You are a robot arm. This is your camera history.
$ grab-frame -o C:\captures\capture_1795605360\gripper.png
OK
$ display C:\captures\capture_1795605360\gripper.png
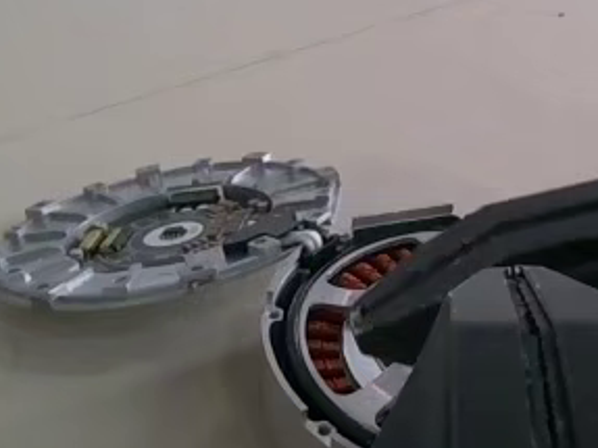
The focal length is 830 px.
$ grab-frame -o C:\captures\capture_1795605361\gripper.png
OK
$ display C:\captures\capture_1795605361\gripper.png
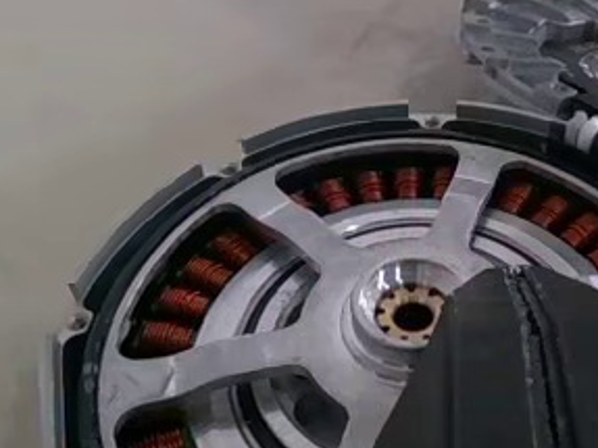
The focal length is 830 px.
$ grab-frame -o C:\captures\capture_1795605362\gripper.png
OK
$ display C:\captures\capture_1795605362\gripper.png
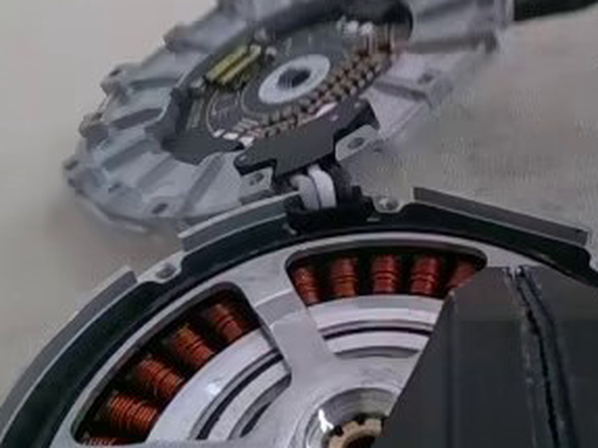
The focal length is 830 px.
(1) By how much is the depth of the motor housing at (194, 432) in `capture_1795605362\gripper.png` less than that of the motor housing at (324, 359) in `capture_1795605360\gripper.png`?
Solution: 1.5 inches
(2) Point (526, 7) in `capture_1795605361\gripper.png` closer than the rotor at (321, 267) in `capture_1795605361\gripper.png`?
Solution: no
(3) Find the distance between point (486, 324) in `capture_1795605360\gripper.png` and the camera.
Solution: 3.0 inches
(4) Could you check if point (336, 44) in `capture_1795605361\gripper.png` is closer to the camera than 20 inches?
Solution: yes
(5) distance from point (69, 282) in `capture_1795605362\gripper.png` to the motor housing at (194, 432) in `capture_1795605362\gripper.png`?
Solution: 2.4 inches
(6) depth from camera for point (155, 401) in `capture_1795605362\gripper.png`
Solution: 5.0 inches
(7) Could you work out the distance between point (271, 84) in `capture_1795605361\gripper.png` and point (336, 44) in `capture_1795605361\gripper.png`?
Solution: 0.9 inches
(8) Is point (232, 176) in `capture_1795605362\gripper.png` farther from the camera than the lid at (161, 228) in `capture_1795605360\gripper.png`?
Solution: no
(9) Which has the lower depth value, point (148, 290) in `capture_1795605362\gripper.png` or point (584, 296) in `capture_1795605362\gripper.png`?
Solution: point (584, 296) in `capture_1795605362\gripper.png`
